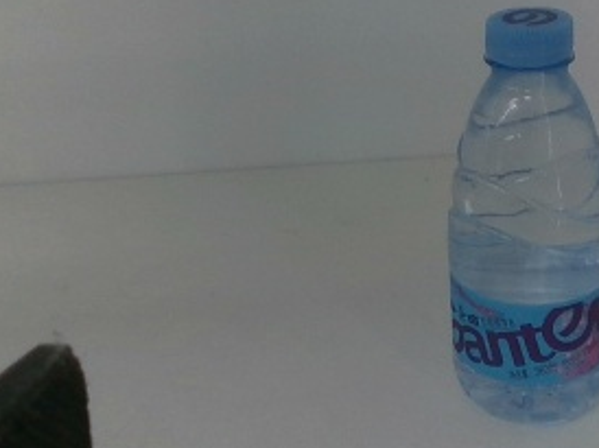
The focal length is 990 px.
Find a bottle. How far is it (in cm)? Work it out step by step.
Pixel: (534, 199)
Opposite edges: (531, 9), (531, 420)
Size in the image = 420 - 9 = 411 px
Real size ≈ 16.7 cm
Depth = focal length × real size / size in the image = 990 × 16.7 / 411 = 40.2 cm
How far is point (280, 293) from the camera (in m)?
0.518
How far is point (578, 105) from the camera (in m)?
0.370
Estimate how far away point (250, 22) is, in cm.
62.8
